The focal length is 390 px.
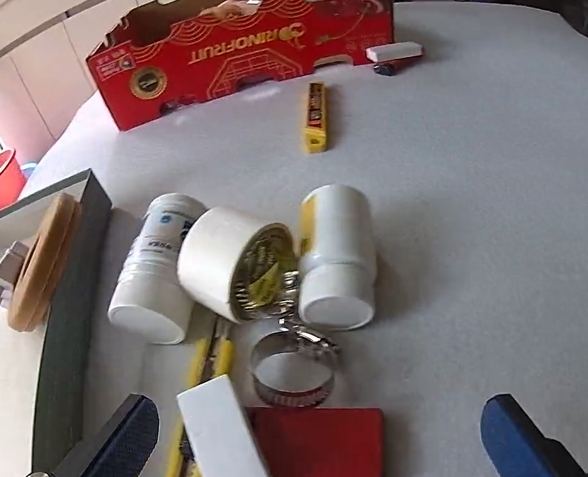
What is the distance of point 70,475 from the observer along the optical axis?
0.06 m

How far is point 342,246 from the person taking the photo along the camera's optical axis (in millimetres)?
159

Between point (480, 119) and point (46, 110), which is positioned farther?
point (46, 110)

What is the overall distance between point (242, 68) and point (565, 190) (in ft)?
0.95

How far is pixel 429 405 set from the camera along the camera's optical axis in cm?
13.8

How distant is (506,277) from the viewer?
171 mm

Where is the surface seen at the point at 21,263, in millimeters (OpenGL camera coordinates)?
(-181, -10, -210)

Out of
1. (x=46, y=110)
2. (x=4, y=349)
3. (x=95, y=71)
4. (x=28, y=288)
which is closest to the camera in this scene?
(x=28, y=288)

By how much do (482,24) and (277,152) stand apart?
0.39 meters

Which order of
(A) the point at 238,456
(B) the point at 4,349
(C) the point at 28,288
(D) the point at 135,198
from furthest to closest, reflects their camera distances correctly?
(D) the point at 135,198 → (B) the point at 4,349 → (C) the point at 28,288 → (A) the point at 238,456

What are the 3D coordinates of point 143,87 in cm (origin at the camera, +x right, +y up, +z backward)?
(-14.2, 14.6, -32.7)

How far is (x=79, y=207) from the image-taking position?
0.19 metres

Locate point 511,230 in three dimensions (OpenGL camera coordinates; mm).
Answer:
(119, 7, -190)

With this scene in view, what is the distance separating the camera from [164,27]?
1.575 feet

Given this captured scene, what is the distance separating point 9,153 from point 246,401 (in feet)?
5.34

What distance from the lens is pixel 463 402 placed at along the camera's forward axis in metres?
0.14

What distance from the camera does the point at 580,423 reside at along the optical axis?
0.377 feet

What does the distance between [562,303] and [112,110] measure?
38.9cm

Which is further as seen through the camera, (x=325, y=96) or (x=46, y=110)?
(x=46, y=110)

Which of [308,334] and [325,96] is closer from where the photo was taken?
[308,334]

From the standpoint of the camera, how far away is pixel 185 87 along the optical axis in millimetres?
339

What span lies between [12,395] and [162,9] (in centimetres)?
51.3

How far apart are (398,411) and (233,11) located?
45.4 cm
